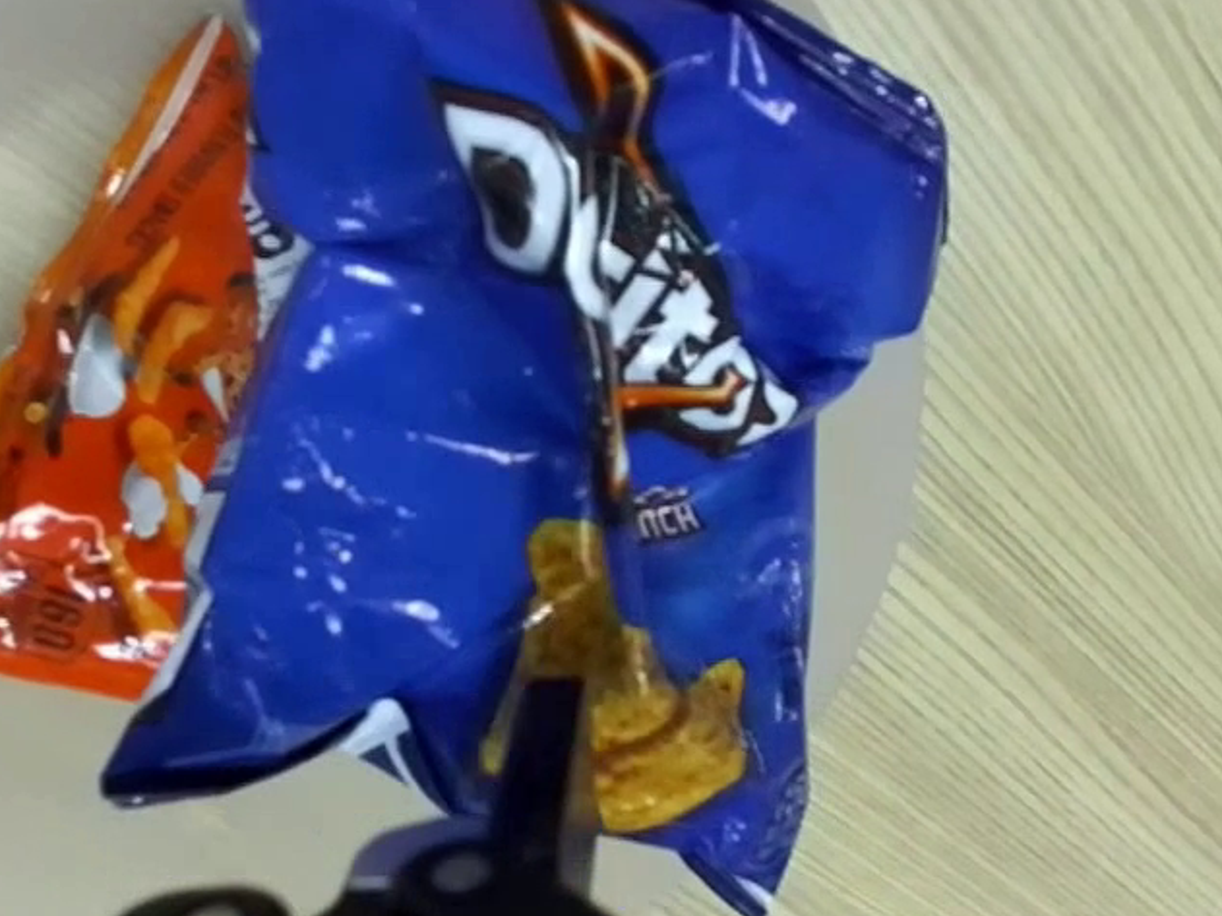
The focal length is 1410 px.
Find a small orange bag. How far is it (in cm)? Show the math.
Location: (78, 485)
Endpoints: (10, 680), (226, 23)
Apparent span = √((226 − 10)² + (680 − 23)²) = 692 px
Actual span ≈ 11.6 cm
Depth = focal length × actual span / apparent span = 1410 × 11.6 / 692 = 23.6 cm
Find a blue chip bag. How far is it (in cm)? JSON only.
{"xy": [388, 463], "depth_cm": 18.9}
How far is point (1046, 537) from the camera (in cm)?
39.1
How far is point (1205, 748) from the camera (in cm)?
46.0
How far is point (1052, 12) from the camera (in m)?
0.327
